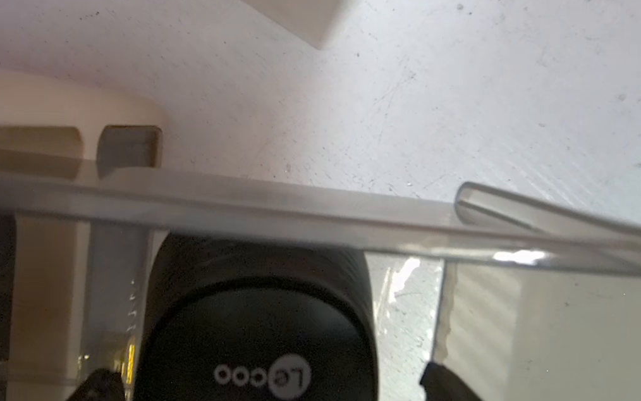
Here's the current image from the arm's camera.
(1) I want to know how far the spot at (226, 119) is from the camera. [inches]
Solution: 7.8 in, roughly.
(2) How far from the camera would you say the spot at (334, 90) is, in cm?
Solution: Estimated at 20.1 cm.
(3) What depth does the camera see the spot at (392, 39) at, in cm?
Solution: Its depth is about 20.0 cm.
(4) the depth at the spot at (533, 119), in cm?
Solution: Around 21.3 cm.
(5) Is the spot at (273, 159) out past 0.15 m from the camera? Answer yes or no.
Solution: Yes
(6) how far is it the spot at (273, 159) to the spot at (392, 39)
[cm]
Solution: Around 7.7 cm.
